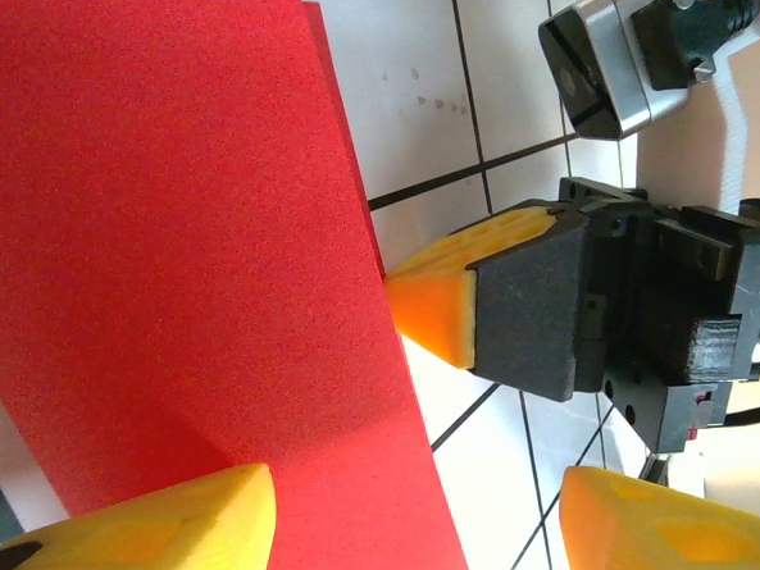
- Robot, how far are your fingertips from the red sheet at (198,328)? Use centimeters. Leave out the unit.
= 7.0
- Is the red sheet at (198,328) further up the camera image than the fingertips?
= yes
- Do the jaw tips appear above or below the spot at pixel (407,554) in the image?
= above
